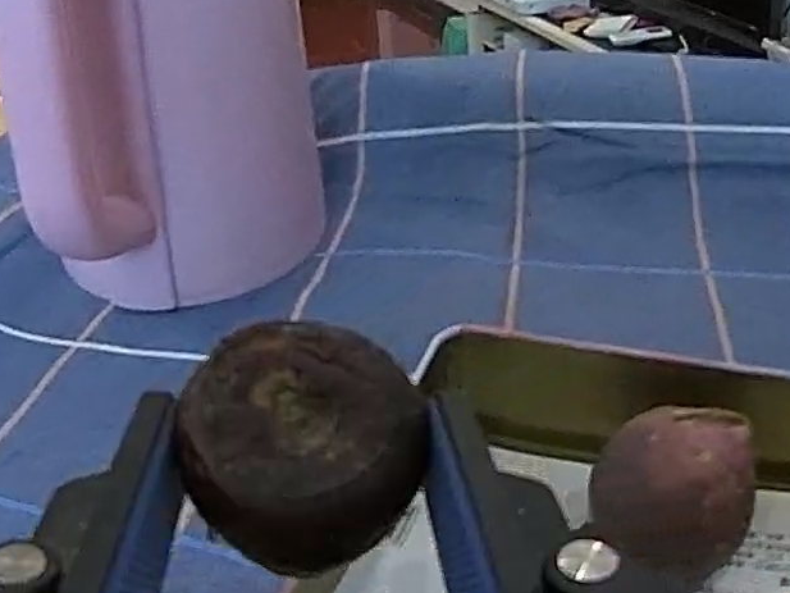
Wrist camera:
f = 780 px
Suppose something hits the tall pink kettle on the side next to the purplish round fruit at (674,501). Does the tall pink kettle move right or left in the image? left
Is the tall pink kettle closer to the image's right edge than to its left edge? no
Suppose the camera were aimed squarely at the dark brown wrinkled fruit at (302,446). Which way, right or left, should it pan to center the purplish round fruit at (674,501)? right
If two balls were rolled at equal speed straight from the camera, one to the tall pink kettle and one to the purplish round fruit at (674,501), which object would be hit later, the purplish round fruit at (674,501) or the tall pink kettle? the tall pink kettle
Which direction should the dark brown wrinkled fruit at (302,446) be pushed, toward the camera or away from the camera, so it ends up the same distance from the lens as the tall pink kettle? away from the camera
